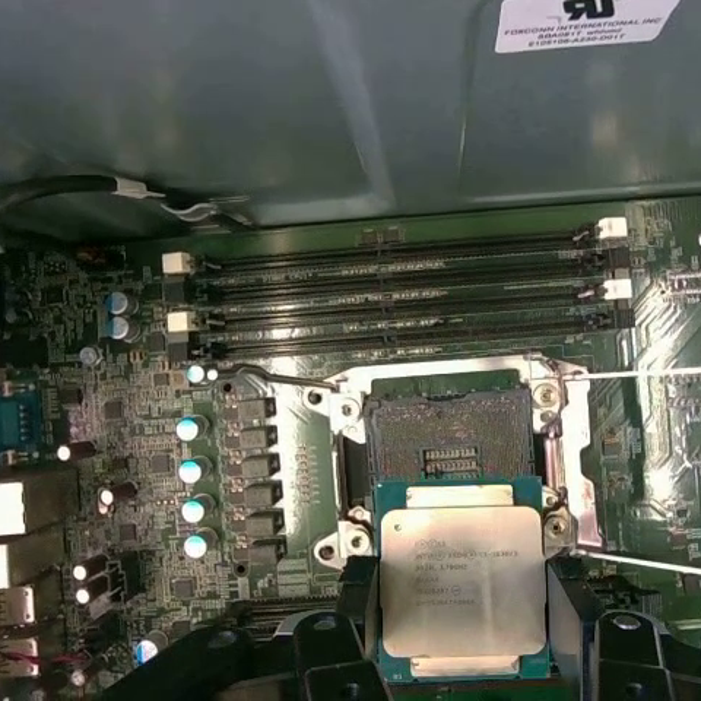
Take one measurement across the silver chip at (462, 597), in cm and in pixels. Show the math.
Real size ≈ 3.7 cm
Endpoints: (462, 508), (462, 656)
Apparent size = 656 − 508 = 148 px
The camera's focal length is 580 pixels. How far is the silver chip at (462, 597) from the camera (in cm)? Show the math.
Distance = focal length × real size / apparent size = 580 × 3.7 / 148 = 14.5 cm
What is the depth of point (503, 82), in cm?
12.0
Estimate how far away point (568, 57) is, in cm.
11.2
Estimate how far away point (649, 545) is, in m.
0.207
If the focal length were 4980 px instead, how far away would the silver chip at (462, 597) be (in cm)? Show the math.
Distance = focal length × real size / apparent size = 4980 × 3.7 / 148 = 124.5 cm
